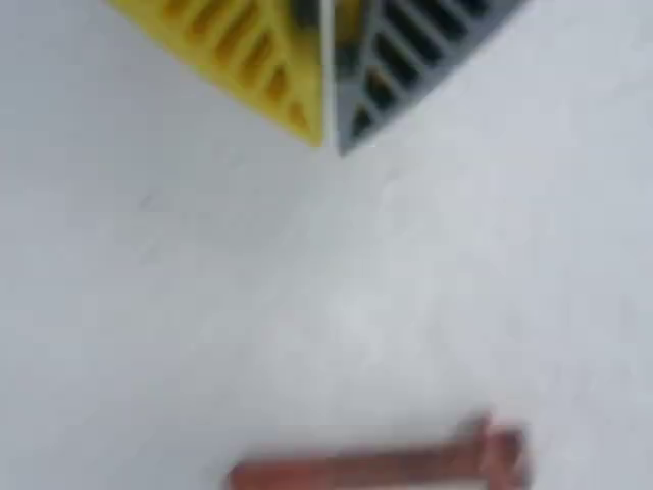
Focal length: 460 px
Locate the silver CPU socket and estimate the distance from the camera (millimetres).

No silver CPU socket in view, so I can't say.

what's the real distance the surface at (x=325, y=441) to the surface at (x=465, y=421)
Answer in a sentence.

The estimated distance from the surface at (x=465, y=421) to the surface at (x=325, y=441) is 60 millimeters.

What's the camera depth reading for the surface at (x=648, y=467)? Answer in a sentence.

The range from the camera to the surface at (x=648, y=467) is 189 millimeters.

